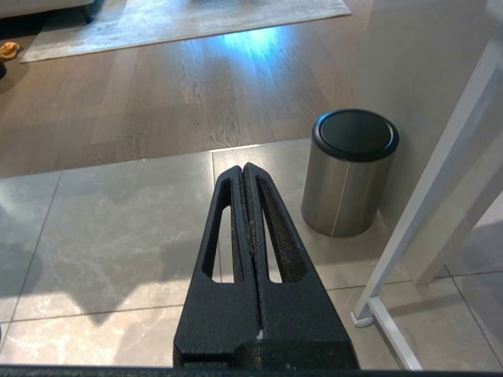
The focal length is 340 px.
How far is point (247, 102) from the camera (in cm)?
144.2
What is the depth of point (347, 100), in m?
1.37
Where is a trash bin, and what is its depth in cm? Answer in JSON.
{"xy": [355, 136], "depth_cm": 82.9}
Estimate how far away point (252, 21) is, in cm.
194.0
